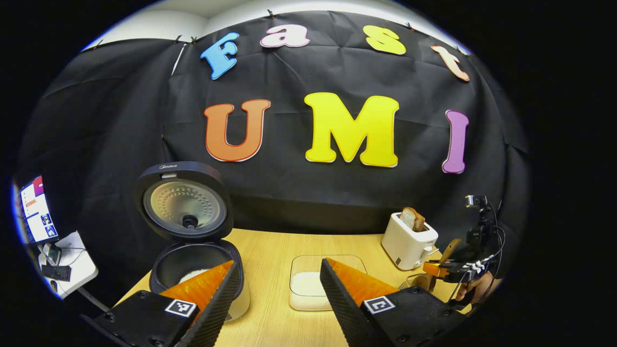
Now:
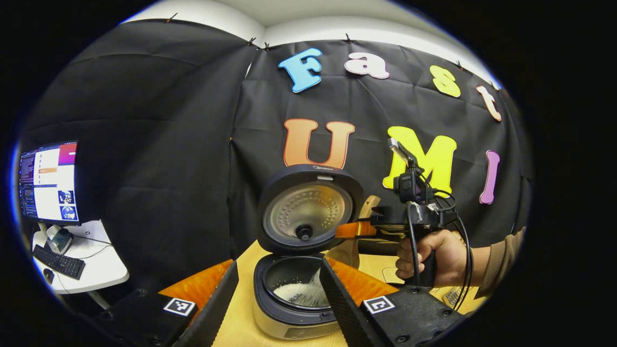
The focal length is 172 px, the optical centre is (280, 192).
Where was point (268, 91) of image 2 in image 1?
[191, 83]
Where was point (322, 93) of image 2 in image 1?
[239, 74]
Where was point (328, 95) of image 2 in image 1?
[245, 75]
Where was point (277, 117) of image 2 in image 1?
[199, 107]
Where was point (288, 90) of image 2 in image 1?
[208, 78]
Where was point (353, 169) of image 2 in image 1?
[272, 146]
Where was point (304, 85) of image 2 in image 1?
[221, 70]
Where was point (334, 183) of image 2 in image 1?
[182, 178]
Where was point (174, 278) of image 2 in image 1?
[145, 272]
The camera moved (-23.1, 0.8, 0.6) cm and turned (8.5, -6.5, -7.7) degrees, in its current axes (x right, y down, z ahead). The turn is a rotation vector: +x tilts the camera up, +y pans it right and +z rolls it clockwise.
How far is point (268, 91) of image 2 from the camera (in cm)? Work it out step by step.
Match in image 1: (191, 83)
Lens distortion: too large to triangulate
Depth by eye: about 73.6 cm
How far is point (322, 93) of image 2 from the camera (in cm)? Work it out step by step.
Match in image 1: (239, 74)
Lens distortion: too large to triangulate
Depth by eye: about 65.3 cm
